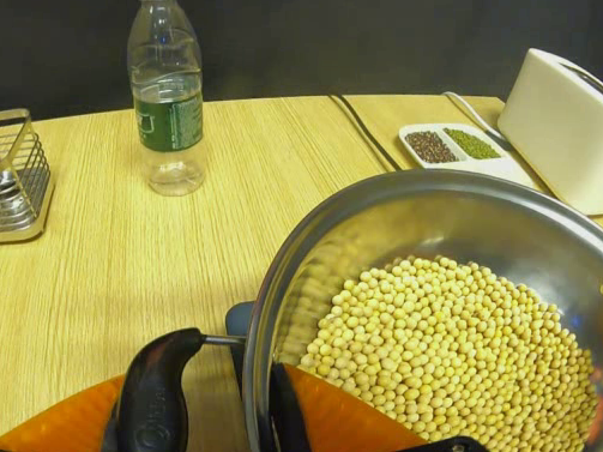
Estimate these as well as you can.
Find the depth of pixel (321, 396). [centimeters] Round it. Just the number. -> 12
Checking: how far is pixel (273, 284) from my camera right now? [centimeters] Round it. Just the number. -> 14
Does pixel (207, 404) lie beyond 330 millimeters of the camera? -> Nope.
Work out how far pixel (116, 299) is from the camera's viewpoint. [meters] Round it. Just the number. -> 0.25
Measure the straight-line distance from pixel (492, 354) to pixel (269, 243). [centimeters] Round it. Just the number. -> 20
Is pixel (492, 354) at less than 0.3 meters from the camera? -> Yep.
